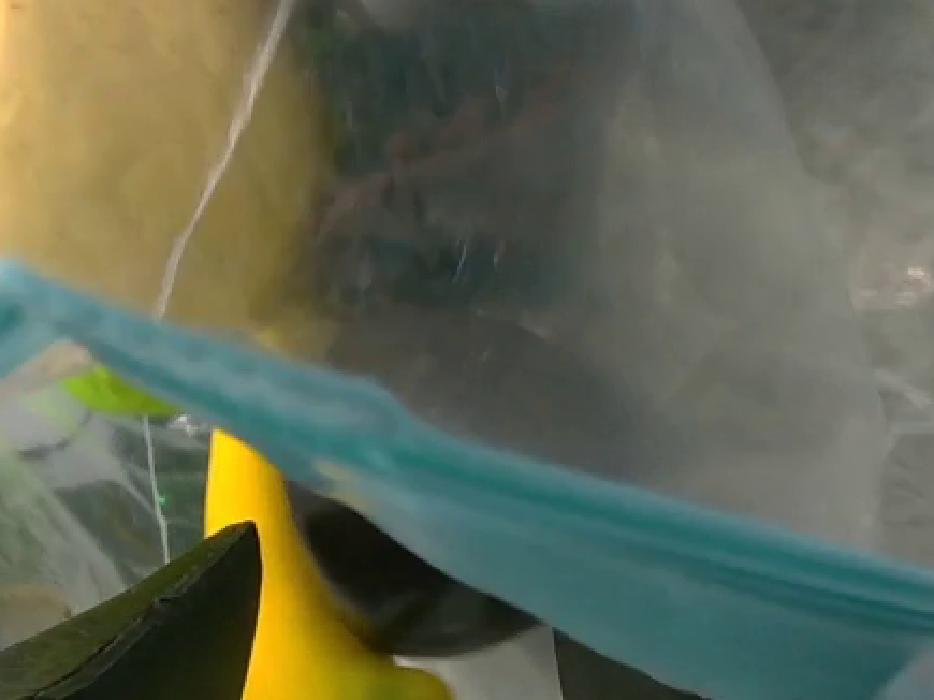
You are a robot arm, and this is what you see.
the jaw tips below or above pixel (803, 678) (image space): Above
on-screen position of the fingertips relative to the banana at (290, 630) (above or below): Above
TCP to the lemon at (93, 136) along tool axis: 46mm
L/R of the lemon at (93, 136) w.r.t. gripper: Left
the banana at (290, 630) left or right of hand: Left
